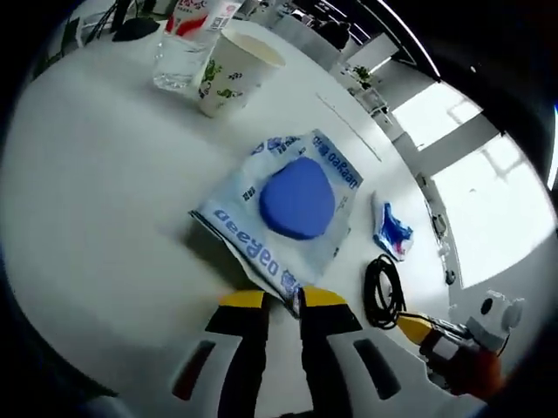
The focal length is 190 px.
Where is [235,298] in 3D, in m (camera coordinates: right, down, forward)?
(-0.026, 0.049, 0.089)

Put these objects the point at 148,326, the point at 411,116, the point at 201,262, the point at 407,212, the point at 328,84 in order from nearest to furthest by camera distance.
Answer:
the point at 148,326 < the point at 201,262 < the point at 407,212 < the point at 328,84 < the point at 411,116

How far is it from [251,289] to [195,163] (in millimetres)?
104

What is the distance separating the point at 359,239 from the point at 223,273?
7.36 inches

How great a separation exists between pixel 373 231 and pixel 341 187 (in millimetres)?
102

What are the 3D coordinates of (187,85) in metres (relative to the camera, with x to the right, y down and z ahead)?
(-0.109, -0.138, 0.153)

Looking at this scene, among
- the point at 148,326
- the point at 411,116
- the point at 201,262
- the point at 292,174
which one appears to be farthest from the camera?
the point at 411,116

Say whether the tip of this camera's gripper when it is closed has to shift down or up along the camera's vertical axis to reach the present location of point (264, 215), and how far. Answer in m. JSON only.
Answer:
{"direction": "up", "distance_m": 0.044}

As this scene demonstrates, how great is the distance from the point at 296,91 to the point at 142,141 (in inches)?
12.49

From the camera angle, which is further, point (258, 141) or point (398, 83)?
point (398, 83)

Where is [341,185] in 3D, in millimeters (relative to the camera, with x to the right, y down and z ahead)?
(76, -30, 236)

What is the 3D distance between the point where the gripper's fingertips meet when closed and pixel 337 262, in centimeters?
8.6

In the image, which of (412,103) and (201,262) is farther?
(412,103)

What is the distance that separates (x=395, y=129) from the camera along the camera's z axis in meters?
3.157

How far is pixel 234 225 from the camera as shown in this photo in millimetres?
113

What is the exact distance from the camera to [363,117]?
0.680 m

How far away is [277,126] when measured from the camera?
22.1 cm

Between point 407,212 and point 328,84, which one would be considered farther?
point 328,84

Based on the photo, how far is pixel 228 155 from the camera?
154mm

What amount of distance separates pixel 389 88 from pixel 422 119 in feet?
5.606

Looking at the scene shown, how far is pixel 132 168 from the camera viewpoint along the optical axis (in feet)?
0.308

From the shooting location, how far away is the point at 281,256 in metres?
0.130

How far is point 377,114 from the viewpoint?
2729 mm

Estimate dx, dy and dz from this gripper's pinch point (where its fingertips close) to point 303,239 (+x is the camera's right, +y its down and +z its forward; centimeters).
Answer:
(2.0, -2.3, 3.7)

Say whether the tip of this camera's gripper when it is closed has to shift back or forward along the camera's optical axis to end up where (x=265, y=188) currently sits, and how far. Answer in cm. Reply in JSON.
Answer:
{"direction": "forward", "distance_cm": 2.9}

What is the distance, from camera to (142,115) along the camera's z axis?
10.9 cm

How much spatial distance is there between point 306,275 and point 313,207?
0.069 m
